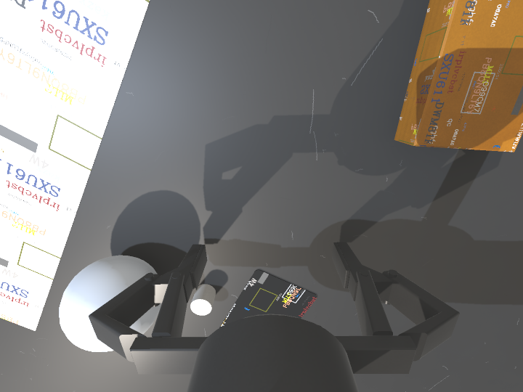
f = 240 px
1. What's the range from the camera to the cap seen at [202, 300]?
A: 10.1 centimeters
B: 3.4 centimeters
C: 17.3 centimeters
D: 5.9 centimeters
C
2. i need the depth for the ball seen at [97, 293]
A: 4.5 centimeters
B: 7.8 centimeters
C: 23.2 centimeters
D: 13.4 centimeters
D
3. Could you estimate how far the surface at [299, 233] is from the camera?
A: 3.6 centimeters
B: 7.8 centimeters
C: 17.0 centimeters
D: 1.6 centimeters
C
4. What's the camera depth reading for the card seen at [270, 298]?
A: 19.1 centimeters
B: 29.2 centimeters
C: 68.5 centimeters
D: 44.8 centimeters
A
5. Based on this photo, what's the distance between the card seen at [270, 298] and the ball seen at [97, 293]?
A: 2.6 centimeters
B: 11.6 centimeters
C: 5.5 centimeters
B
